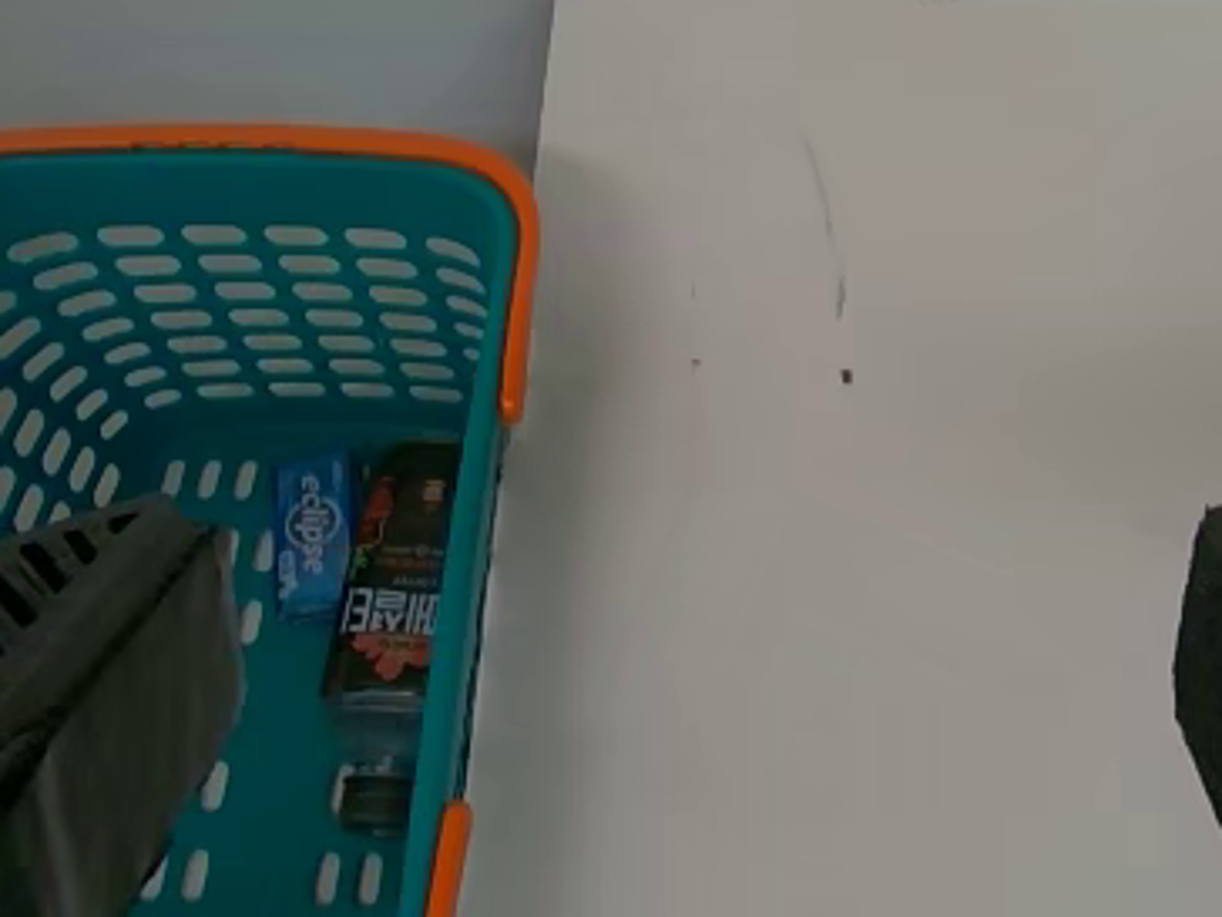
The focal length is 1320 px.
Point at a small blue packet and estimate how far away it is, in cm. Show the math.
Position in the image: (317, 502)
Edge pixels: (315, 458), (315, 619)
Size in pixels = 619 - 458 = 161 px
Real size ≈ 7.5 cm
Depth = focal length · real size / size in pixels = 1320 · 7.5 / 161 = 61.5 cm
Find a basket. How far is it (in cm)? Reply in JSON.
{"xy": [35, 327], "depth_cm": 54.9}
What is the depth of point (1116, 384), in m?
0.503
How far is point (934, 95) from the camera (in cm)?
56.5
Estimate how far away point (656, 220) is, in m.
0.535
